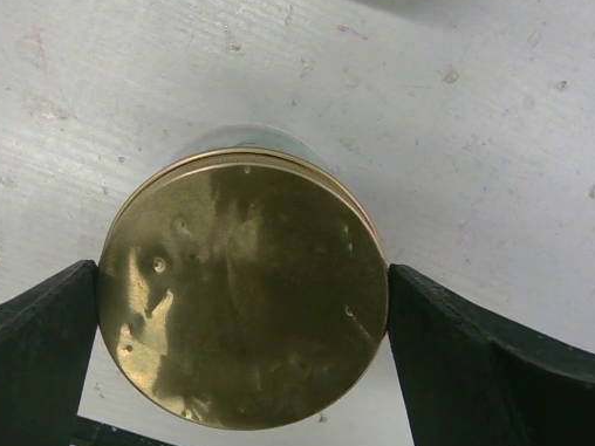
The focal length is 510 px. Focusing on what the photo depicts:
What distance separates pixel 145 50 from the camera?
178 mm

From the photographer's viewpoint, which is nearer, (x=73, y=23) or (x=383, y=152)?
(x=73, y=23)

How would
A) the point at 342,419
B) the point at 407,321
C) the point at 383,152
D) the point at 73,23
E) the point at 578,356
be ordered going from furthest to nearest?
the point at 342,419 > the point at 383,152 > the point at 73,23 > the point at 407,321 > the point at 578,356

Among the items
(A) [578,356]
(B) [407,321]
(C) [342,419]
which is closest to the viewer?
(A) [578,356]

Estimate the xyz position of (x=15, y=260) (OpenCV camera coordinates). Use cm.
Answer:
(-11.4, 1.5, 19.6)

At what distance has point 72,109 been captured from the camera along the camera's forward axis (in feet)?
0.59

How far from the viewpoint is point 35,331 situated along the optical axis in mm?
101

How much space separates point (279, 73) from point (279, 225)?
0.08 meters

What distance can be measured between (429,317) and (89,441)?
18.7 cm

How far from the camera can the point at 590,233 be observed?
22.0 centimetres

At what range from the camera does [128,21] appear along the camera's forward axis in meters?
0.17

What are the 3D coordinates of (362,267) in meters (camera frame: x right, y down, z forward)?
(0.017, 0.012, 0.137)

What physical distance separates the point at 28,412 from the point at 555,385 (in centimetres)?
9.3

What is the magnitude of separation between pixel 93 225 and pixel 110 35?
2.86 inches

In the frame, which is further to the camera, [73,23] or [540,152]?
[540,152]

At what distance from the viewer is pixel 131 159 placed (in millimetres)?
189

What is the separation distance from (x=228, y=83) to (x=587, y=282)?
0.17m

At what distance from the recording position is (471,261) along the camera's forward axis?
21.8 centimetres

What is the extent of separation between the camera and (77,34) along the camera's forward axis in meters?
0.17

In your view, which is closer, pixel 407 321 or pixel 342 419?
pixel 407 321

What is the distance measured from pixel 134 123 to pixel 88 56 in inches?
1.12

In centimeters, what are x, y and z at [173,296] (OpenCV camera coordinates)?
(-3.3, 2.0, 13.3)

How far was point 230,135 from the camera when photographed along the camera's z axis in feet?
0.62
